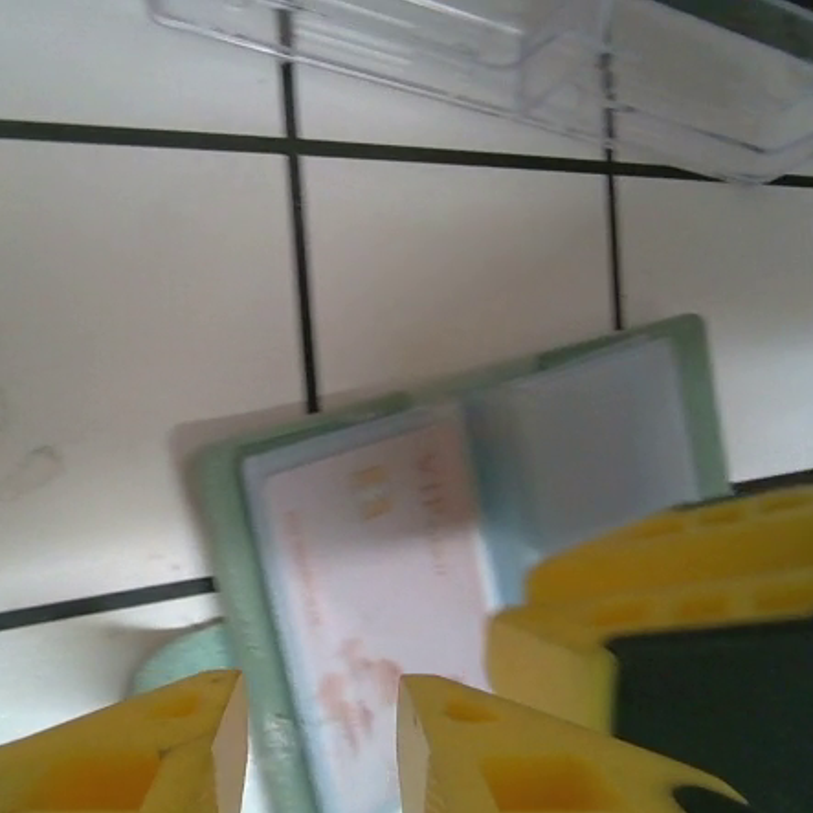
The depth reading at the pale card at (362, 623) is 7.2 in.
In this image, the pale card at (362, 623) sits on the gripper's right.
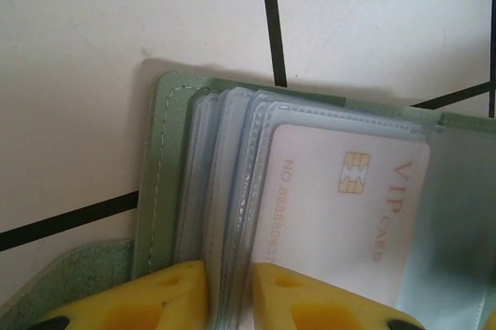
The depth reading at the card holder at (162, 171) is 3.4 in.
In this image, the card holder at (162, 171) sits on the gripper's left.
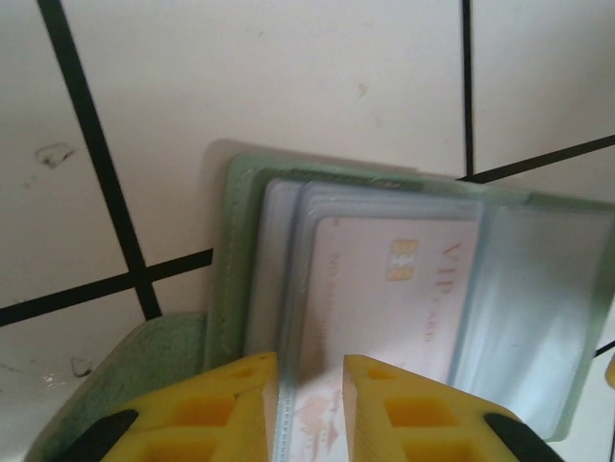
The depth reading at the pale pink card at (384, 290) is 4.1 in.
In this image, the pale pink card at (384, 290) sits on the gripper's right.
